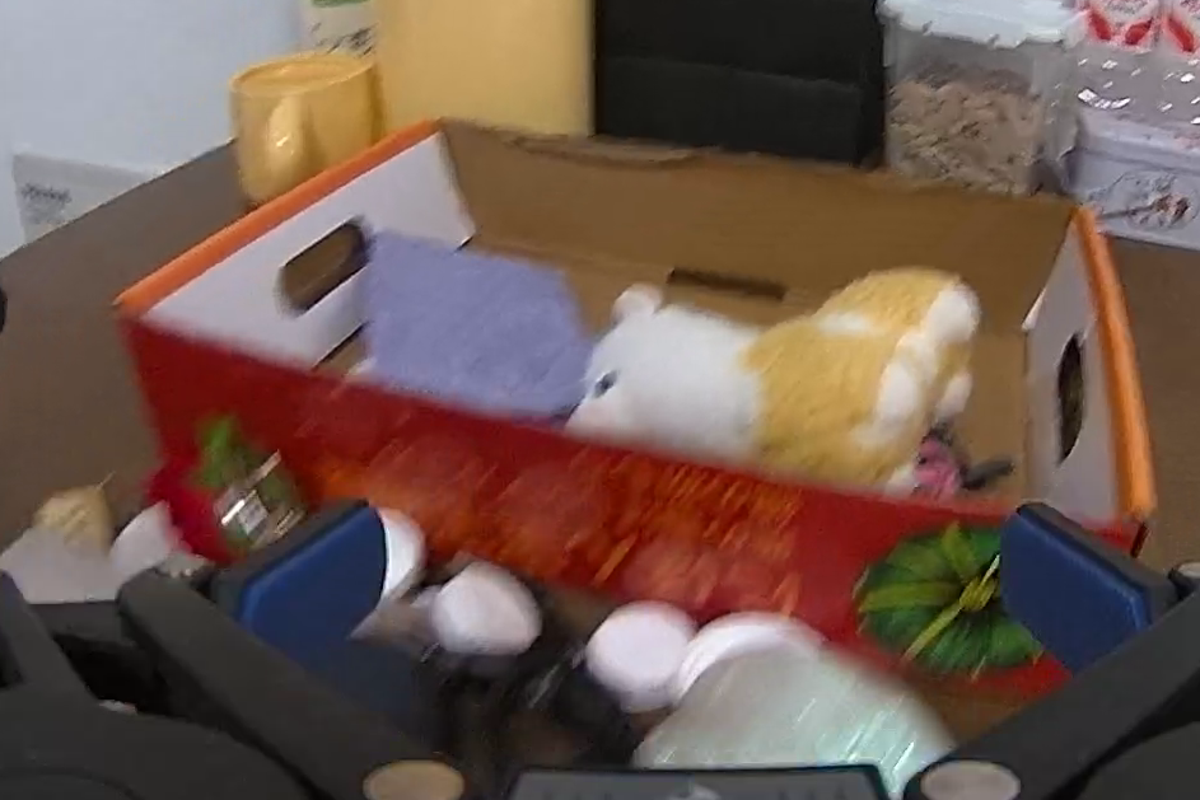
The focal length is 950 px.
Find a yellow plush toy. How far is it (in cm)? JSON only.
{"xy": [839, 392], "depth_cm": 27.3}
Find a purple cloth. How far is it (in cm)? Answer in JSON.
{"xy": [465, 330], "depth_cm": 39.6}
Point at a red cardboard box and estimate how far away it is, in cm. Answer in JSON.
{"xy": [747, 237], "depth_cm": 45.9}
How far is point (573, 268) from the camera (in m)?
0.484
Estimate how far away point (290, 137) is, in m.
0.503
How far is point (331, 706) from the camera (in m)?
0.065
